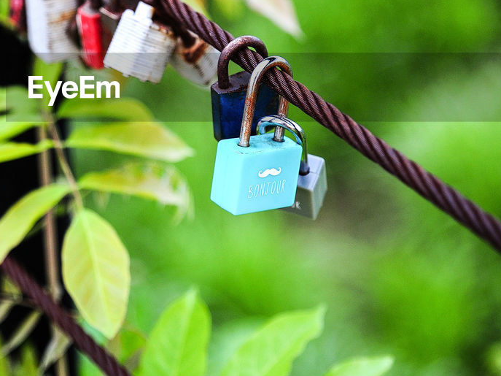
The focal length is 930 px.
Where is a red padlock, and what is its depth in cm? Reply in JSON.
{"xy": [89, 6], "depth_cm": 46.6}
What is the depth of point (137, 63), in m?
0.443
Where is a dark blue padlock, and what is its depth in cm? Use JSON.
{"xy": [238, 92], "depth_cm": 41.4}
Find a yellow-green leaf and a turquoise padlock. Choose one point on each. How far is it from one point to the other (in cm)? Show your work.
Yellow-green leaf: at (132, 140), depth ~ 55.2 cm
Turquoise padlock: at (257, 159), depth ~ 40.5 cm
Gap across the image ~ 5.7 cm
Depth gap = 55.2 - 40.5 = 14.7 cm
Total distance = sqrt(gap across the image**2 + depth gap**2) = sqrt(5.7**2 + 14.7**2) = 15.8 cm
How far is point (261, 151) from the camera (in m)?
0.406
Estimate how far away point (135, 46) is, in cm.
43.6
